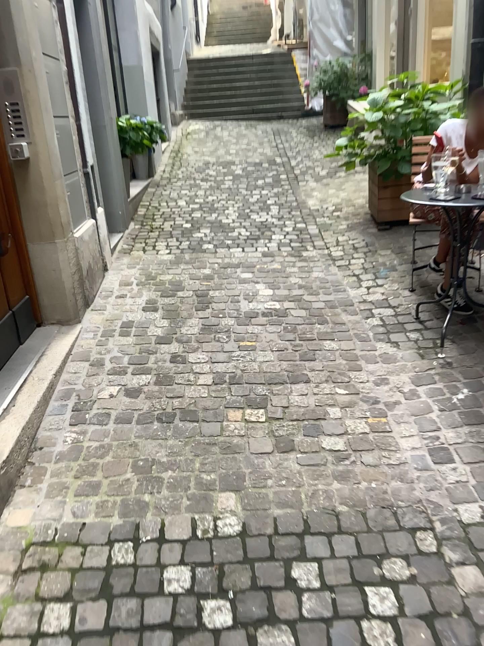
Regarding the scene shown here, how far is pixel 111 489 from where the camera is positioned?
76.8 inches

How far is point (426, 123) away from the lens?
3871 millimetres

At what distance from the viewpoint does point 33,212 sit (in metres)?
2.85

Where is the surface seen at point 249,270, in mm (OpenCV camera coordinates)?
(62, -326, 3836)

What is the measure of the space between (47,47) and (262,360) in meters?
2.02

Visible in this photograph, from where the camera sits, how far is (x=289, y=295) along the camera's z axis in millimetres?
3443

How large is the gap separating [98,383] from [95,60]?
9.99 ft

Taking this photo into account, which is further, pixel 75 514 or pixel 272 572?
pixel 75 514

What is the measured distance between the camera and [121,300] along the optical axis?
3410 millimetres

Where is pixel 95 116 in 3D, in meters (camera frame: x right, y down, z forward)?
(-1.14, -1.56, 4.23)

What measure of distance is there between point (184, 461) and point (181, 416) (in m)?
0.29

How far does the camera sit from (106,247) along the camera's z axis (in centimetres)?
405

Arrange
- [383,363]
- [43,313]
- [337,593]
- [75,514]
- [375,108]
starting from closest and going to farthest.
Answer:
[337,593], [75,514], [383,363], [43,313], [375,108]

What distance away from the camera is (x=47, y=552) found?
1709 mm

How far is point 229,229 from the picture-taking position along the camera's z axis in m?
4.65

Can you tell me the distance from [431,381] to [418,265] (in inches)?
54.4

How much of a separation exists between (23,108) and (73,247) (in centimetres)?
77

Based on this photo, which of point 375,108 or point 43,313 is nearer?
point 43,313

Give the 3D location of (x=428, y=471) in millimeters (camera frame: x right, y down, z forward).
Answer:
(696, 578, 2002)

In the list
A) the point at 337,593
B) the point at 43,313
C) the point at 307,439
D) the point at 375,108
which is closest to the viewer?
the point at 337,593

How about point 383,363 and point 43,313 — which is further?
point 43,313

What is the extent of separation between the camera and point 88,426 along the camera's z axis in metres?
2.28

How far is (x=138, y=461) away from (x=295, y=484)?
1.99ft
